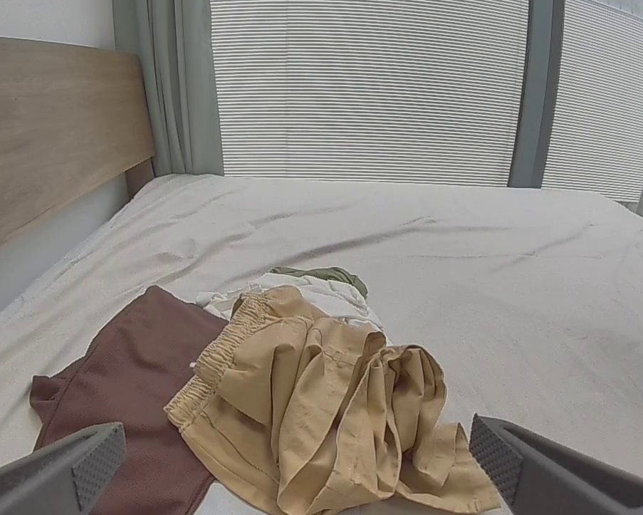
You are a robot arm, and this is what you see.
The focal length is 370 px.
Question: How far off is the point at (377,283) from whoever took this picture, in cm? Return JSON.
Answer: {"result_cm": 70.4}

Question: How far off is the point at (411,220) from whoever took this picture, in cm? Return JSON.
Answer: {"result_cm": 102.1}

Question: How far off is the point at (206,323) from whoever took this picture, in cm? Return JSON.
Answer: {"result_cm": 47.9}

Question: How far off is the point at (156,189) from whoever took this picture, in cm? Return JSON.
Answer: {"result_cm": 115.7}

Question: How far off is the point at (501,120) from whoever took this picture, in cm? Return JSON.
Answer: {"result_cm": 151.9}

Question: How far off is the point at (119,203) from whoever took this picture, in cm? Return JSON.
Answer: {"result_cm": 119.0}

